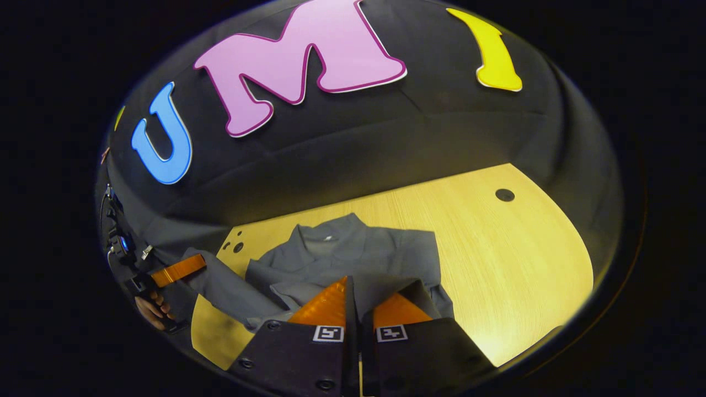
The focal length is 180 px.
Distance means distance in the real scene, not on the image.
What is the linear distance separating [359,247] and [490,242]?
270 millimetres

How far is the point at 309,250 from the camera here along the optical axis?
0.400m

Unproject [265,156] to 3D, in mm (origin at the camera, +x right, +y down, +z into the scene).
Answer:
(-191, -114, 332)

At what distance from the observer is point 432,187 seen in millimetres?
446

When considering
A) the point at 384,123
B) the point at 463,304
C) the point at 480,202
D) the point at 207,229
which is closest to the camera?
the point at 463,304

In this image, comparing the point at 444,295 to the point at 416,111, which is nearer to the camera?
the point at 444,295

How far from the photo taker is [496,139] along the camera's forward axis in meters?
0.316

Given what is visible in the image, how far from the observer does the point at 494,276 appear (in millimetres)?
202

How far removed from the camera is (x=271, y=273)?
0.350 metres

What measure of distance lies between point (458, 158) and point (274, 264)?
0.554 metres

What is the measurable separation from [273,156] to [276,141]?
1.67 inches

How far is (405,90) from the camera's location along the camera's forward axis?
237mm

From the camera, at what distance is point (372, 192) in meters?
0.486

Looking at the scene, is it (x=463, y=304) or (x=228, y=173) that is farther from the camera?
(x=228, y=173)

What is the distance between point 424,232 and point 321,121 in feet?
0.951

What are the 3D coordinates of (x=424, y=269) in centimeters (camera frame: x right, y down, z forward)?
(10.8, 11.7, 24.0)

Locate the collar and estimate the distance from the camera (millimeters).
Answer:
(325, 237), 419 millimeters

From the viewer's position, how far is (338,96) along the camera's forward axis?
245 mm
